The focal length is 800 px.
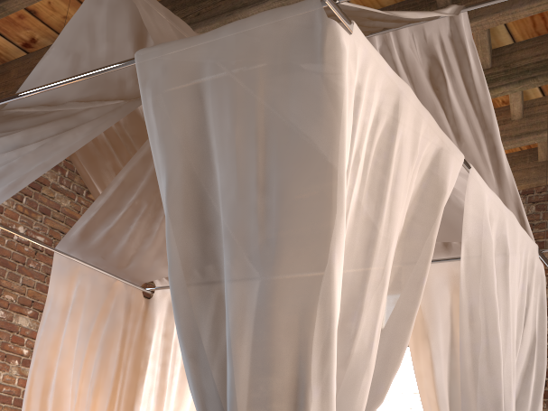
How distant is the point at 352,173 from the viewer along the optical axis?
2.04 meters

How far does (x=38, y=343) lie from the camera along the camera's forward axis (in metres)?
3.89

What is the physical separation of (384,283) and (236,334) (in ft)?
1.45

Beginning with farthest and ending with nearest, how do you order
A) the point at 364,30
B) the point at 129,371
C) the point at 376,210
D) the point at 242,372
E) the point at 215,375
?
the point at 129,371
the point at 364,30
the point at 376,210
the point at 215,375
the point at 242,372

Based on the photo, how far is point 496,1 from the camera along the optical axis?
110 inches

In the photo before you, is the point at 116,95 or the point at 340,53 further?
the point at 116,95

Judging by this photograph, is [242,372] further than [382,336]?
No

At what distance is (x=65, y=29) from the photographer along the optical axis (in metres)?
2.90

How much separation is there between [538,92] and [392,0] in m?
1.22

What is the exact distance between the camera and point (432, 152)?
2453 millimetres

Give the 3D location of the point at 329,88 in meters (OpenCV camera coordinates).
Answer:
(0.13, -0.27, 1.90)

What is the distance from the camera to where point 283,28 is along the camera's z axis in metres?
2.04

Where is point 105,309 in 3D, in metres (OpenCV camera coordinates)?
(-0.90, 0.55, 4.25)

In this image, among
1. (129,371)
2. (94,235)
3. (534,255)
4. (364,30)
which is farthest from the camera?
(129,371)

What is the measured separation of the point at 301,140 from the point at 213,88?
346 millimetres

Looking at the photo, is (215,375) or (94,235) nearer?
(215,375)

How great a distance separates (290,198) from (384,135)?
1.44 ft

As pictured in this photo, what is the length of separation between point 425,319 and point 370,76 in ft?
5.41

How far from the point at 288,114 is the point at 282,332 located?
0.54 m

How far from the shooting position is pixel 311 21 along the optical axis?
200 cm

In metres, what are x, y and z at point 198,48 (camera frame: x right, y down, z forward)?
(-0.20, -0.42, 2.20)

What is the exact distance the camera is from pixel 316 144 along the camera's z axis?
1.87m

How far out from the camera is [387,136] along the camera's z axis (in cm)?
216
